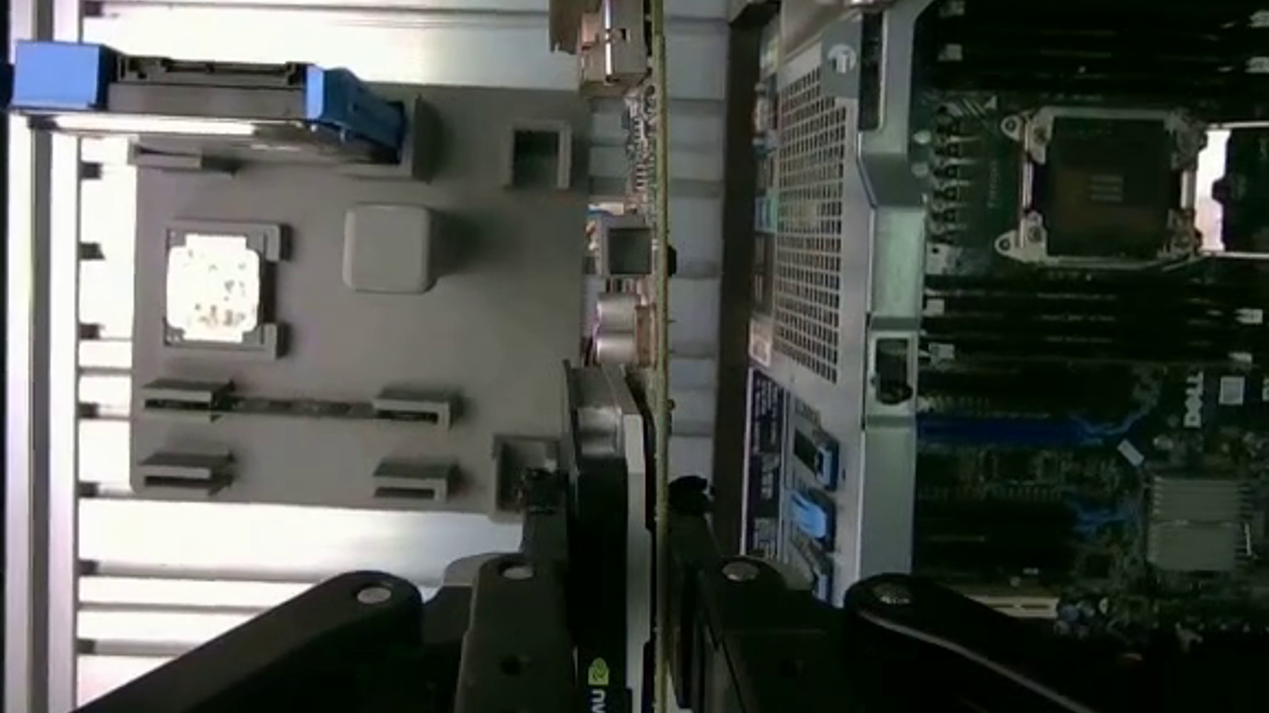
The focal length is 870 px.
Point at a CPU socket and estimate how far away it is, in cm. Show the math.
Position in the image: (1105, 174)
Edges: (1021, 185), (1192, 191)
Apparent size = √((1192 - 1021)² + (191 - 185)²) = 171 px
True size ≈ 8.1 cm
Depth = focal length × true size / apparent size = 870 × 8.1 / 171 = 41.2 cm
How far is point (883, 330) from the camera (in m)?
0.258
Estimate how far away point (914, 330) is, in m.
0.258
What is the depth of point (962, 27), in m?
0.395
